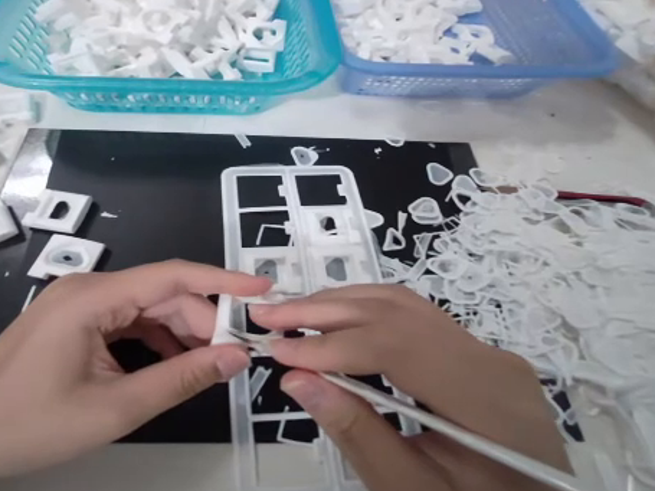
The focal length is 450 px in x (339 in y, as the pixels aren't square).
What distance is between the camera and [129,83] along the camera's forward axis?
217mm

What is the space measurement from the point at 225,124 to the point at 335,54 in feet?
0.310

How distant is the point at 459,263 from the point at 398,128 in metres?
0.124

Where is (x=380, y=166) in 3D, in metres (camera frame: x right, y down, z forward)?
(0.034, -0.068, 0.295)

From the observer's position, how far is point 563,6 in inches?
12.41

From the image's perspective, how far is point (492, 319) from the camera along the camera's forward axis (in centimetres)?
27.1

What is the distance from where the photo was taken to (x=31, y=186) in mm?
244

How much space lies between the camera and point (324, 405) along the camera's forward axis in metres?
0.167

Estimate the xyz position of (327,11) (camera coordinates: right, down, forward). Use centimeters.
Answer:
(0.4, -19.6, 25.0)

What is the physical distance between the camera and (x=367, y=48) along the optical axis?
295 mm

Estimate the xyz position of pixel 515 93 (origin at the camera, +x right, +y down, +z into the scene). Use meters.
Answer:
(0.143, -0.153, 0.340)

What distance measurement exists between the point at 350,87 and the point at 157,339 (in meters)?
0.243

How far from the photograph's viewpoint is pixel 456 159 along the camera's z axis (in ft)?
1.015

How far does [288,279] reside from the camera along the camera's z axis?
0.823 ft

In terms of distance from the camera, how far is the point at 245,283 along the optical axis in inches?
7.58
